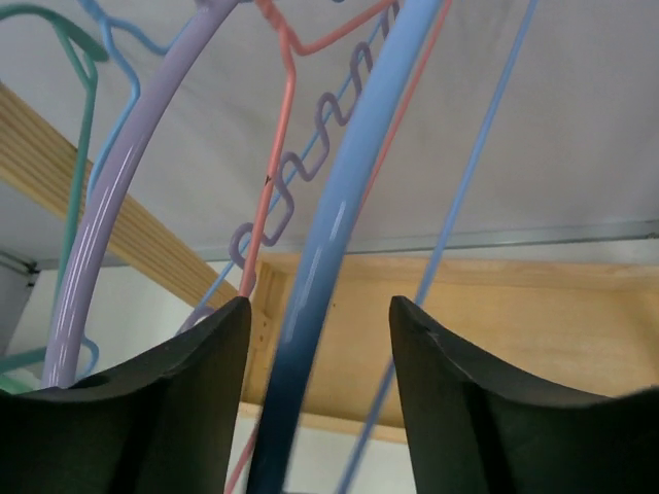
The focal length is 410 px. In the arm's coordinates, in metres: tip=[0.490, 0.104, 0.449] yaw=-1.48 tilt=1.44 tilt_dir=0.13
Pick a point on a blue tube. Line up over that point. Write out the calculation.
Blue tube: at (335, 218)
Going straight down, the gripper lands at: (410, 443)
Error right in the image ≈ 0.020 m, ignoring height (the point only appears left of the landing spot because of the viewpoint)
Error up in the image ≈ -0.008 m, ignoring height (the point only appears above the landing spot because of the viewpoint)
Image right, in the arm's axes = (cos(yaw), sin(yaw)) = (cos(-1.48), sin(-1.48)) = (0.091, -0.996)
Image up, in the arm's axes = (-sin(yaw), cos(yaw)) = (0.996, 0.091)
Move = error right × image right + error up × image up = 0.020 × (0.091, -0.996) + (-0.008) × (0.996, 0.091) = (-0.006, -0.021) m
Target = tip + move = (0.490, 0.104) + (-0.006, -0.021) = (0.484, 0.083) m
Length of the move = √((-0.006)² + (-0.021)²) = 0.022 m
Lined up before the move (within 0.02 m)? 0.022 ≥ 0.02, so no
